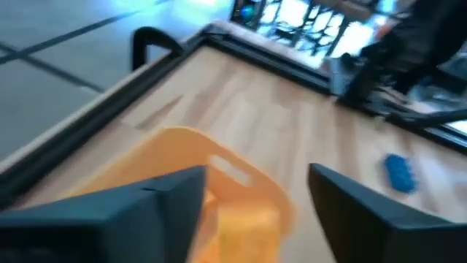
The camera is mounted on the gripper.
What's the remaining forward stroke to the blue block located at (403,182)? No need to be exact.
about 22 cm
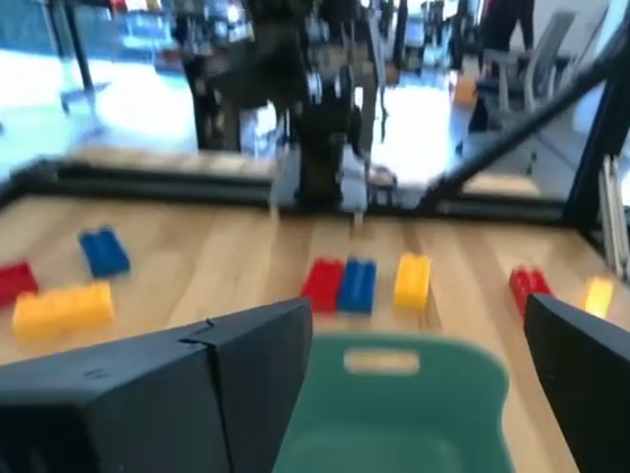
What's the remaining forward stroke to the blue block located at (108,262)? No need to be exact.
about 28 cm
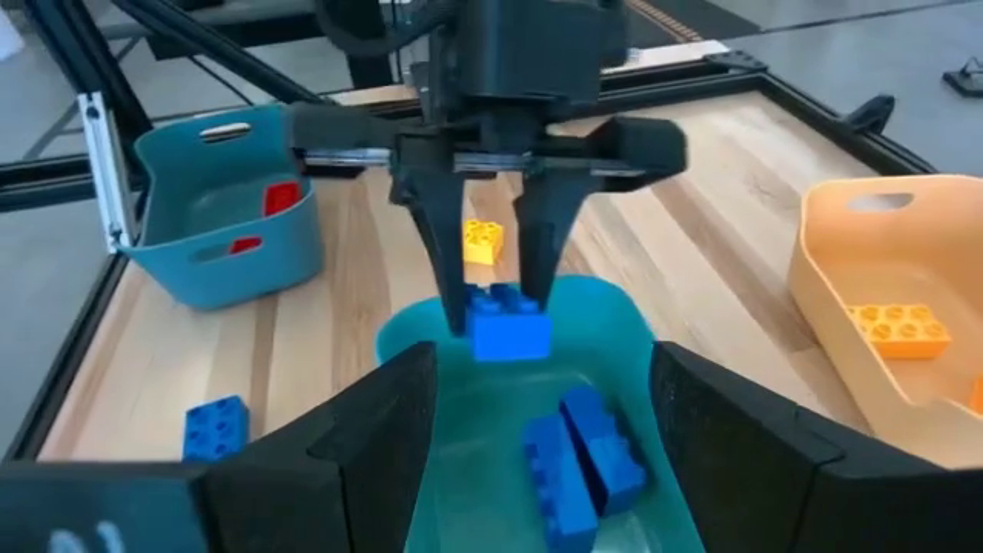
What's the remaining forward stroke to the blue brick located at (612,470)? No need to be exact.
about 11 cm
